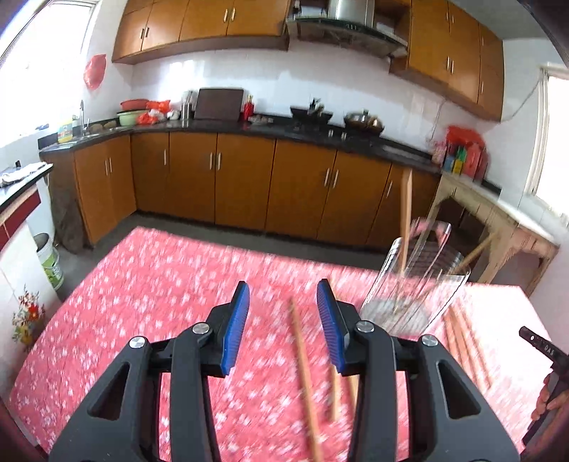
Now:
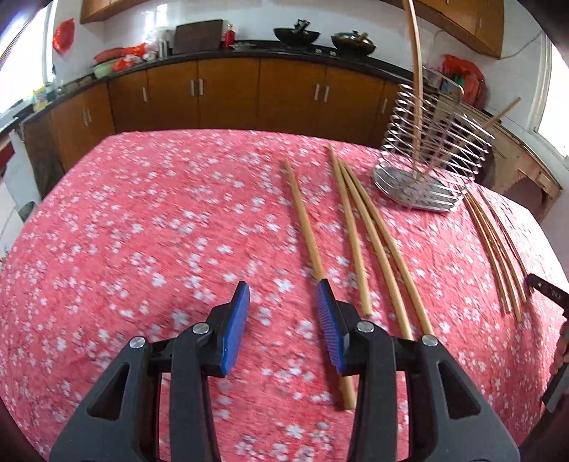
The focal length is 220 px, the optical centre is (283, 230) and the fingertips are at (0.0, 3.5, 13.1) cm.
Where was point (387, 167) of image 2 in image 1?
[373, 299]
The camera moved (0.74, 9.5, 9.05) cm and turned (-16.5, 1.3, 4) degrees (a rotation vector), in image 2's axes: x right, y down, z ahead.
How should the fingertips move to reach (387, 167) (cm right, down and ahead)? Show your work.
In image 1: (373, 299)
Lens distortion: too large to triangulate
Depth by eye ≈ 27.2 cm
Right of the camera ≈ 14.3 cm
Down from the camera ≈ -8.8 cm
Offset = (right, down, depth) − fingertips = (14.3, -8.8, 27.2) − (0.0, 3.5, 13.1) = (14.3, -12.3, 14.1) cm
If I closed now, would that point be between the fingertips? no
